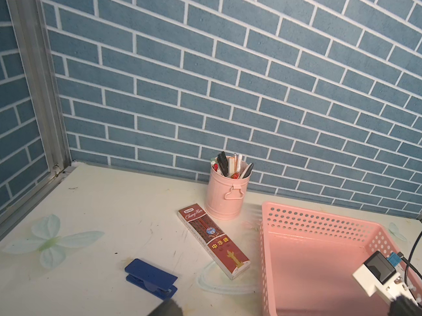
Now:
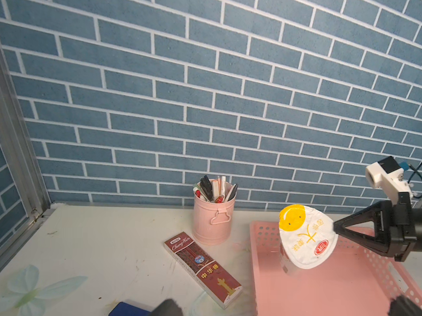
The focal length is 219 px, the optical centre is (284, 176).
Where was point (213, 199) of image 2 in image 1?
[229, 175]
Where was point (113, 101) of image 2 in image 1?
[141, 67]
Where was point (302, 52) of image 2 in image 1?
[331, 39]
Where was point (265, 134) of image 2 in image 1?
[284, 118]
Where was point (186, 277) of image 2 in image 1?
[197, 245]
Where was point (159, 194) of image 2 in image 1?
[175, 166]
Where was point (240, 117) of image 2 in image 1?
[261, 98]
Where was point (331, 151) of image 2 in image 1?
[346, 144]
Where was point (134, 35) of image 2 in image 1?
[169, 3]
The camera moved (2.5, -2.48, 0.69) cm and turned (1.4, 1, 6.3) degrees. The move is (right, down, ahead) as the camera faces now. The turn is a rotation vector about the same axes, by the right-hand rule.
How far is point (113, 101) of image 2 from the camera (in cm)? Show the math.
Match in image 1: (141, 67)
Lens distortion: small, but non-square pixels can throw off triangulation
Estimated depth ~ 47.2 cm
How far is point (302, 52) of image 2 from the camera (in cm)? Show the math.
Match in image 1: (331, 39)
Lens distortion: small, but non-square pixels can throw off triangulation
Estimated depth ~ 51.2 cm
